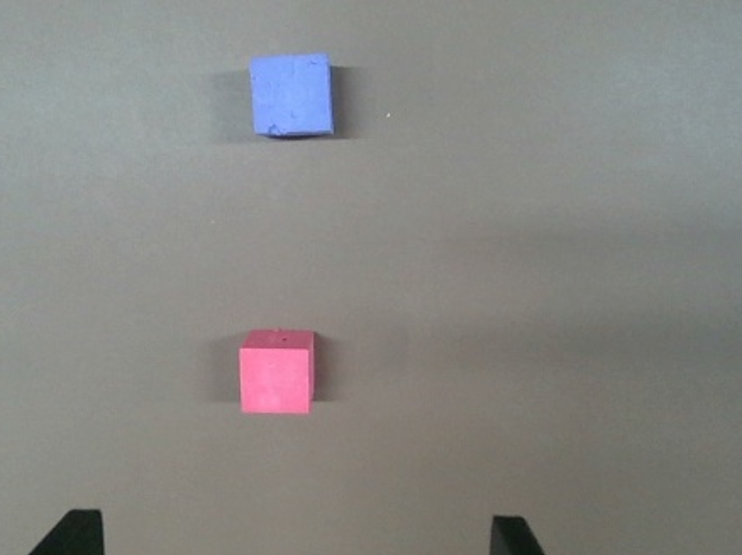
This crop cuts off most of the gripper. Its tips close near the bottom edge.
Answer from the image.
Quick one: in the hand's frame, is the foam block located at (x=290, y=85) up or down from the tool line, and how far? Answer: 0.202 m up
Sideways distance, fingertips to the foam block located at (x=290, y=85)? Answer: 0.028 m to the left
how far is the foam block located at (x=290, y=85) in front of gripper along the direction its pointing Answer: approximately 0.366 m
